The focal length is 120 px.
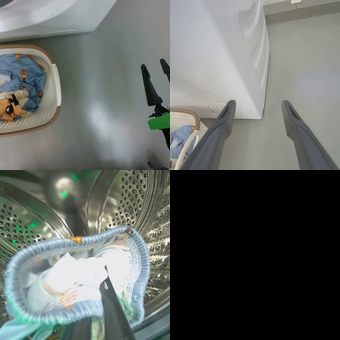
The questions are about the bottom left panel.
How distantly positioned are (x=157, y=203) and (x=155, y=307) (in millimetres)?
292

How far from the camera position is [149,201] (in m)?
0.32

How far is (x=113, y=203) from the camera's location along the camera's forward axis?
312 mm

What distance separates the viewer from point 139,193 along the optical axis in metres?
0.31

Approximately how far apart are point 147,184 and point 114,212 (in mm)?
118

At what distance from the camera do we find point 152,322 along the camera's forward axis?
0.13m

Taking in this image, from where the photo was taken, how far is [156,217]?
0.31 metres

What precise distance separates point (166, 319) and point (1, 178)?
0.38 metres

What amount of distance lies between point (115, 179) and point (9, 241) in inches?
12.68

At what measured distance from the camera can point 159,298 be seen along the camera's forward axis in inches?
5.84

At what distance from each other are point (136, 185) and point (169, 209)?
108mm

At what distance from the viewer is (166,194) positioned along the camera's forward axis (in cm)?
27.2

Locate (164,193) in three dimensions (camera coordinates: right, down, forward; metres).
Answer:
(0.209, -0.163, 0.279)

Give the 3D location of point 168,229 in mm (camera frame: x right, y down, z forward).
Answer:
(203, -61, 262)

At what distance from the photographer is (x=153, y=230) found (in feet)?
1.02

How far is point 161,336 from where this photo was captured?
0.12 metres

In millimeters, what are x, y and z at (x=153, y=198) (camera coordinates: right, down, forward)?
(198, -164, 312)
